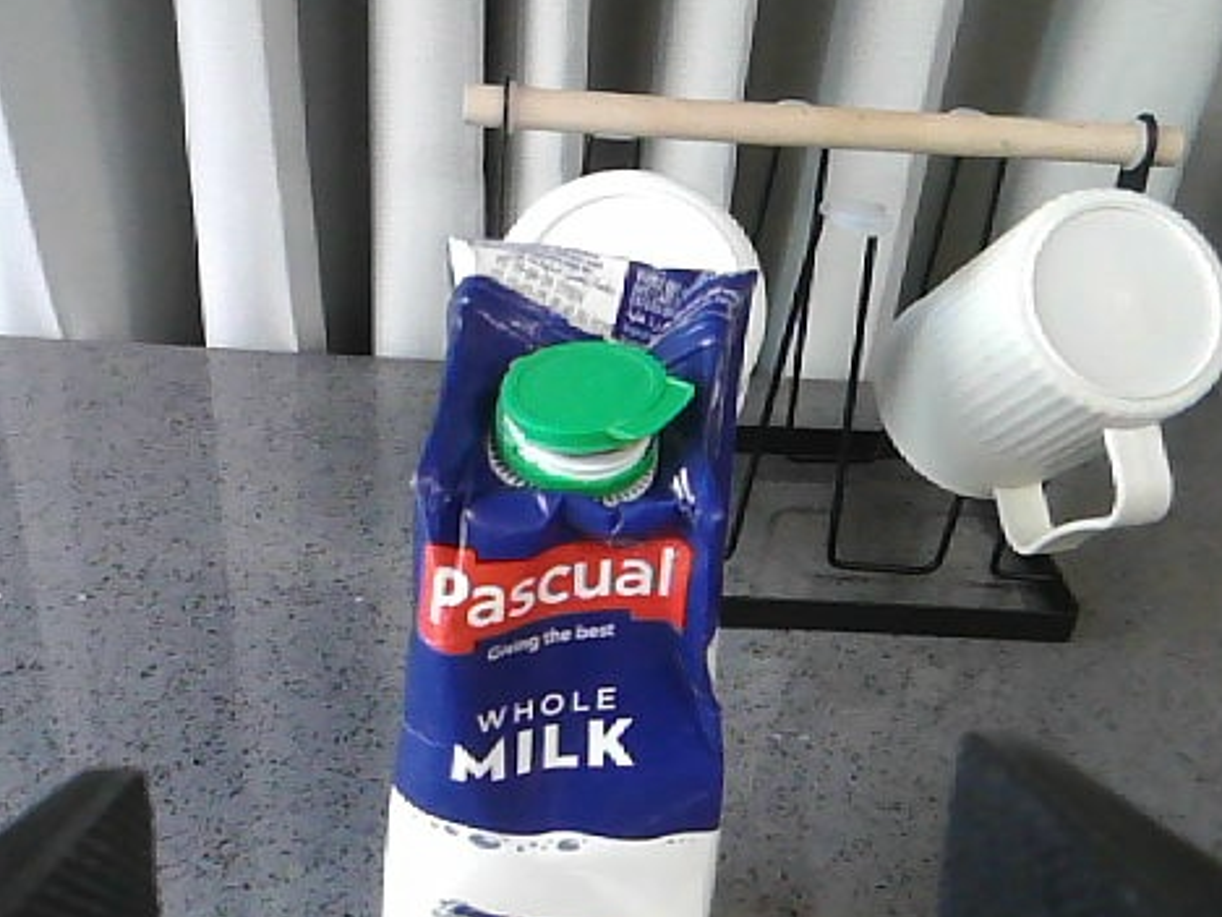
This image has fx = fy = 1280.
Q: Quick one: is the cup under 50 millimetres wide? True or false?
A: false
